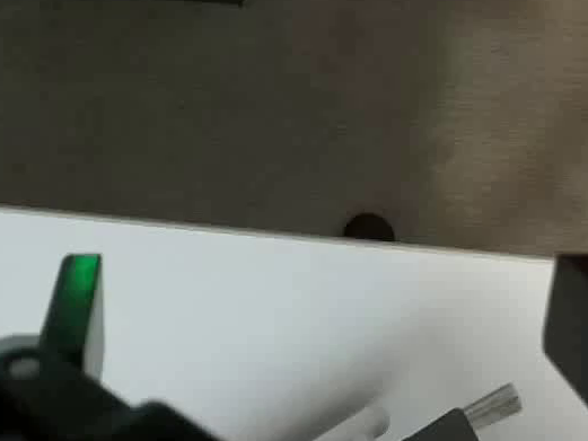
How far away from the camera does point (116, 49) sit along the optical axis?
1.283 meters

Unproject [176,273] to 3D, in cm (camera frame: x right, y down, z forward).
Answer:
(-7.5, 3.4, 52.5)

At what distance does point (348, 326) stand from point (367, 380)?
0.131 feet

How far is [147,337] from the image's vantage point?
52.6cm

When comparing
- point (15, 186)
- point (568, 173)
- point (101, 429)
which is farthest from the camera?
point (568, 173)

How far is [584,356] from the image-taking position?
0.512ft

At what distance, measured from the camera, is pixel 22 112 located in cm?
126.2

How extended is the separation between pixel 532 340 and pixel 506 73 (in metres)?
0.923

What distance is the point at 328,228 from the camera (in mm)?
1400

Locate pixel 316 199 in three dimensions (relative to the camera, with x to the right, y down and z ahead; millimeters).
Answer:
(34, -36, 1388)

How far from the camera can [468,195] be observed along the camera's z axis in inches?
57.05

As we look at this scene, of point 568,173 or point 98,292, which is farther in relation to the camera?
point 568,173

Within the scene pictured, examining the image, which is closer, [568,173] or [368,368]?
[368,368]

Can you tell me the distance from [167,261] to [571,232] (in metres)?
1.121

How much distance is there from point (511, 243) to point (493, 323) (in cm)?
92.8

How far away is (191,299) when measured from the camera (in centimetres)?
53.0

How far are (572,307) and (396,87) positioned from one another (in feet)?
4.139

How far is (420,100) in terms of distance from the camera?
1.406 meters

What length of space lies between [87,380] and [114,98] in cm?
122.8

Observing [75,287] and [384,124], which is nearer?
[75,287]

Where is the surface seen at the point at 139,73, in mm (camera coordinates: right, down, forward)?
(-247, -235, 1296)

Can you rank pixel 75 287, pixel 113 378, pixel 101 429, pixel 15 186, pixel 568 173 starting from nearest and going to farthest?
pixel 101 429 → pixel 75 287 → pixel 113 378 → pixel 15 186 → pixel 568 173

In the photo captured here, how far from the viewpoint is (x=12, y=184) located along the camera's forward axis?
1273mm
